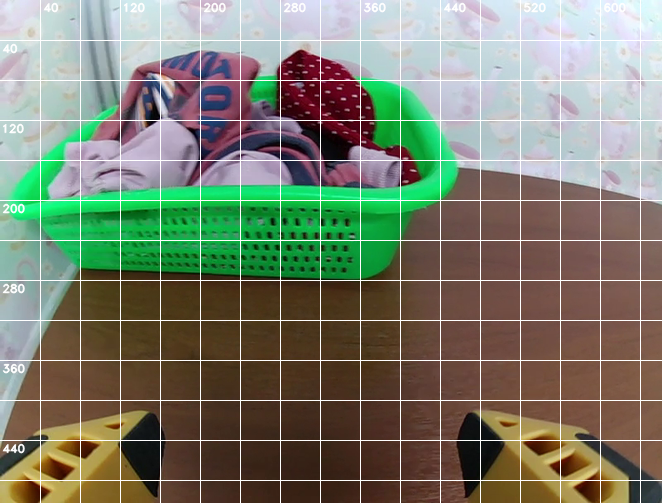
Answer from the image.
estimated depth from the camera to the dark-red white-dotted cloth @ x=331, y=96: 32 centimetres.
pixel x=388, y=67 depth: 35 centimetres.
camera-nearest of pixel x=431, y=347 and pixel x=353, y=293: Pixel x=431, y=347.
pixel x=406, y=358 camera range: 21 centimetres.
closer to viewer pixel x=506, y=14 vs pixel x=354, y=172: Pixel x=354, y=172.
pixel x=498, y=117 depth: 38 centimetres.
